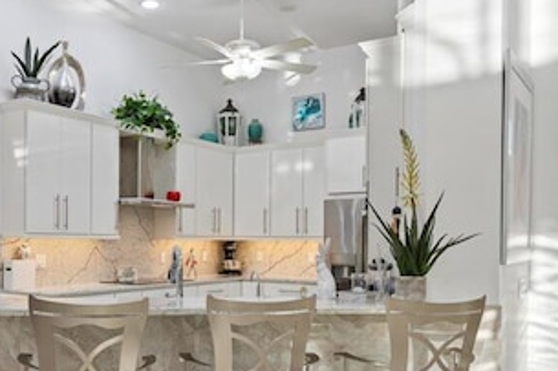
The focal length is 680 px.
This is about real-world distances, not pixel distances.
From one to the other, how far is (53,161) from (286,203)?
277 cm

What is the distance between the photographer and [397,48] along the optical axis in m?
4.66

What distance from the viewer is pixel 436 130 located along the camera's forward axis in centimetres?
353

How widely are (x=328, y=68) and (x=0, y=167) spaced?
3846mm

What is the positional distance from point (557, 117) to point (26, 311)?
3362mm

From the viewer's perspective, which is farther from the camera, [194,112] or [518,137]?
[194,112]

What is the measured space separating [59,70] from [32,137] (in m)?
0.72

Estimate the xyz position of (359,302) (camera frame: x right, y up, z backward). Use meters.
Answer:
(0.37, -0.56, -3.33)

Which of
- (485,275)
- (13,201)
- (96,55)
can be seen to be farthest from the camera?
(96,55)

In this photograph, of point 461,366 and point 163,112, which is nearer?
point 461,366

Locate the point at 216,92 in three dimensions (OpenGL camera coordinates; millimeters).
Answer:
(-769, 1111, -8310)

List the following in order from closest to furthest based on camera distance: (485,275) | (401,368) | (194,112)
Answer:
1. (401,368)
2. (485,275)
3. (194,112)

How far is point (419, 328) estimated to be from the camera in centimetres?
329

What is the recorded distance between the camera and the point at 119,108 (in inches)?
251

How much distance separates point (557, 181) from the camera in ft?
14.6

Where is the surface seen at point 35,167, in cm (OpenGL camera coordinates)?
(-199, 16, -540)

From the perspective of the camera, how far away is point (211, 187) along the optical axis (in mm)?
7456

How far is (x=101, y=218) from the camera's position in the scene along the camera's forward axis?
6.07m

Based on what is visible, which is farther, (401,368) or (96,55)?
(96,55)

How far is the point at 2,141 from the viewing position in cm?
542

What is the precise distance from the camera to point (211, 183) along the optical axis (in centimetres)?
746

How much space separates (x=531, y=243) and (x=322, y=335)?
5.99ft

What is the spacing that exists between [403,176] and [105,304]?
71.5 inches
